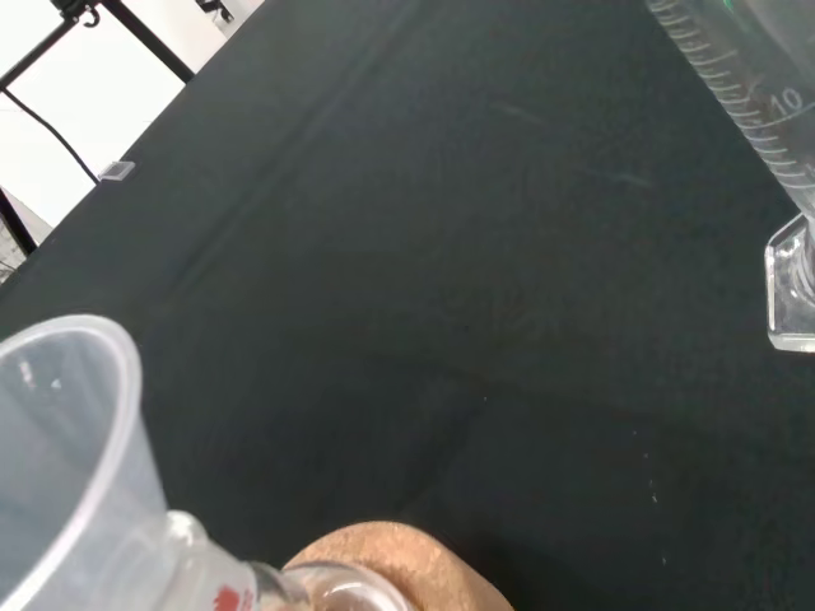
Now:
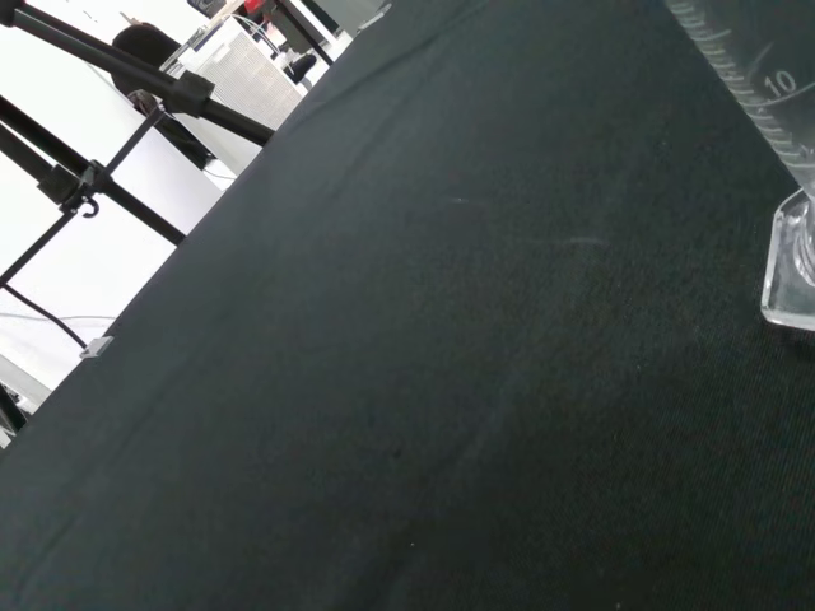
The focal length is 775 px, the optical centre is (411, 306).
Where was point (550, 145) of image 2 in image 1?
[604, 77]
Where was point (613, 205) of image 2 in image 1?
[660, 153]
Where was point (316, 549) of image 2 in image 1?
[400, 391]
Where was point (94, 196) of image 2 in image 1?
[97, 7]
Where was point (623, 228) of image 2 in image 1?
[667, 177]
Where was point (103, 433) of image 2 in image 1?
[149, 259]
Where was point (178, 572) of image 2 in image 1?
[268, 392]
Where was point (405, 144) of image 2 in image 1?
[452, 31]
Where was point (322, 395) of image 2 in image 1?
[389, 267]
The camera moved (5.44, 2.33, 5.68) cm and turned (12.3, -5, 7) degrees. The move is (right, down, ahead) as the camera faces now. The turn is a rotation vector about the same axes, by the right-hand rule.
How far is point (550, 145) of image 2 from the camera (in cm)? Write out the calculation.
Match in image 1: (604, 77)
Lens distortion: small
Corrected for the turn = (604, 77) rotated by (-12.3, 5, -7) degrees = (649, 221)
Shift in x = 649 − 550 = 99 px
Pixels from centre = 649 − 411 = 238 px
Depth = (focal length × move right − pixels from centre × move ahead) / shift = (775 × 5.44 − 238 × 5.68) / 99 = (4216 − 1351.84) / 99 = 2864.16 / 99 = 28.9 cm
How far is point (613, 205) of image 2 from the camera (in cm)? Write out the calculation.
Match in image 1: (660, 153)
Lens distortion: small
Corrected for the turn = (660, 153) rotated by (-12.3, 5, -7) degrees = (719, 285)
Shift in x = 719 − 613 = 106 px
Pixels from centre = 719 − 411 = 308 px
Depth = (focal length × move right − pixels from centre × move ahead) / shift = (775 × 5.44 − 308 × 5.68) / 106 = (4216 − 1749.44) / 106 = 2466.56 / 106 = 23.3 cm
